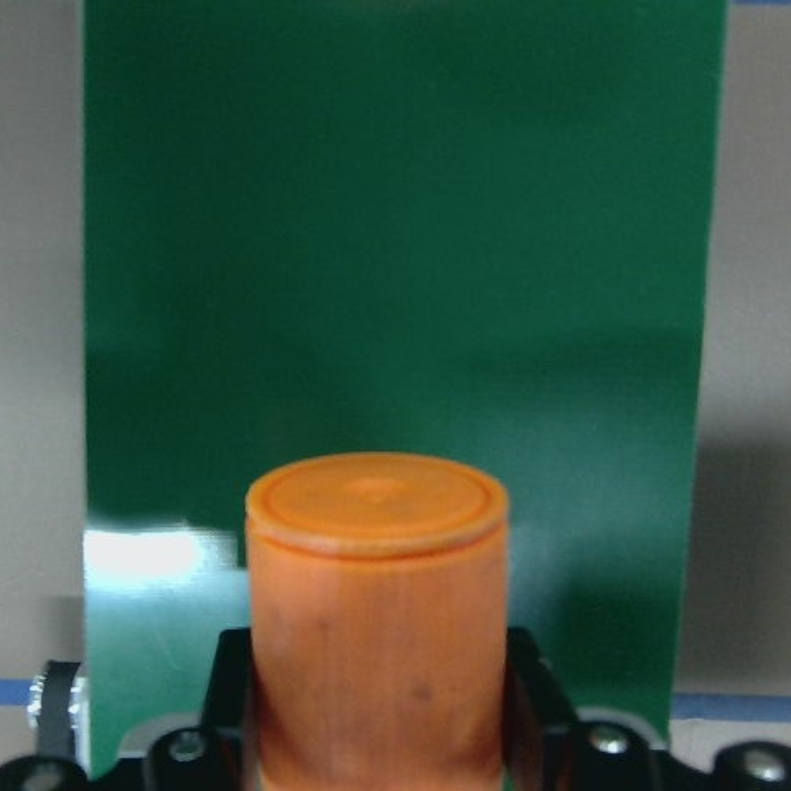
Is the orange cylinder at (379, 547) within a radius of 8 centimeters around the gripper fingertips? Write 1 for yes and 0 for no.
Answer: 1
